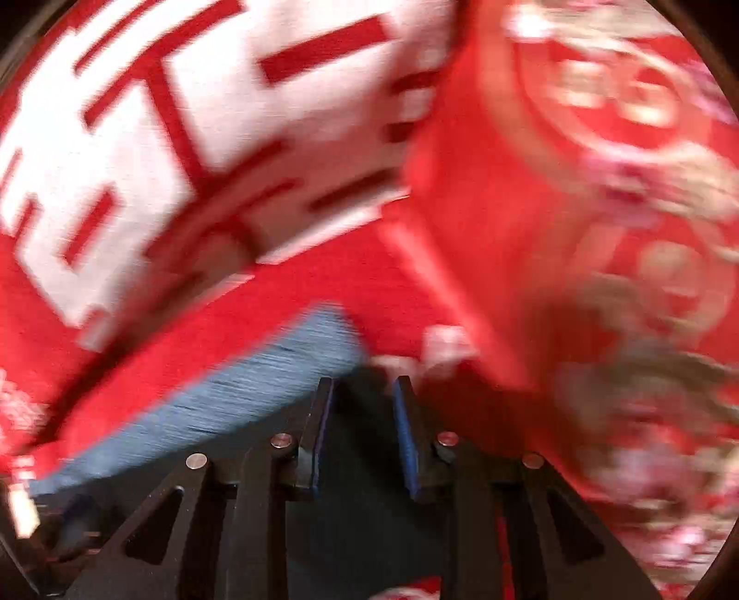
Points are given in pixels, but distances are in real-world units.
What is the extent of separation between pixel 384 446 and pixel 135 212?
18.1 cm

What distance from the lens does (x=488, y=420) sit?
0.13 meters

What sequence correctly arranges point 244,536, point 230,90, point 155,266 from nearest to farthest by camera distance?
point 244,536, point 230,90, point 155,266

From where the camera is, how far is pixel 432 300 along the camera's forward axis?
0.528ft

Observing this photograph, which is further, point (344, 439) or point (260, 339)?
point (260, 339)

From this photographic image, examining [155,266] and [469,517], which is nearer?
[469,517]

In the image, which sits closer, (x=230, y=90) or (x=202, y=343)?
(x=230, y=90)

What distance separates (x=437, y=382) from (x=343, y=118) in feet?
0.50

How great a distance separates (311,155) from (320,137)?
0.54 inches

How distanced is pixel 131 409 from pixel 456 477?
10.20 inches

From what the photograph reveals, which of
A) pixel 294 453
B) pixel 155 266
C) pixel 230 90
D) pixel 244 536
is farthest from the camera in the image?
pixel 155 266

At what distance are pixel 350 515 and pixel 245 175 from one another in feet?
0.62

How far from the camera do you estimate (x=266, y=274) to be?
0.20 meters

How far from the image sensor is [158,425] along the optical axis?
13.3 centimetres

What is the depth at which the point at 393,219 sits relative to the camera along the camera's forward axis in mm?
189

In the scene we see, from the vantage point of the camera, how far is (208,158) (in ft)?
0.40

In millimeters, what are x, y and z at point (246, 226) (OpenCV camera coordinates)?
(-82, -62, 181)

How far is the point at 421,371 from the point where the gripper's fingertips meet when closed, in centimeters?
3.4

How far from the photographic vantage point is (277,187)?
16.2cm

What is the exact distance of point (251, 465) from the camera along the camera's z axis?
0.07 metres

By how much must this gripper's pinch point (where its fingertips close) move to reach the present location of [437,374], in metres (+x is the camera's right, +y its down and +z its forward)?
(0.037, -0.005, 0.013)

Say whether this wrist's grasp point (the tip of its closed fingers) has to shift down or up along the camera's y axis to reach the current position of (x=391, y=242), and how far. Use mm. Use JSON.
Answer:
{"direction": "up", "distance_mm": 85}

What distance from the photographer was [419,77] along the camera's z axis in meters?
0.12

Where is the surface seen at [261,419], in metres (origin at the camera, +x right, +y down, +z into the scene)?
(-0.050, 0.051, 0.127)

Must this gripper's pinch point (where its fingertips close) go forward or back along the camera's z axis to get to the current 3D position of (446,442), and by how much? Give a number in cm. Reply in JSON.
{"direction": "back", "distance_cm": 5.5}

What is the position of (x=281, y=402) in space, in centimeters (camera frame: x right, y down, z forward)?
(-3.9, 4.2, 12.8)

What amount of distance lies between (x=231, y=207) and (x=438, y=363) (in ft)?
0.51
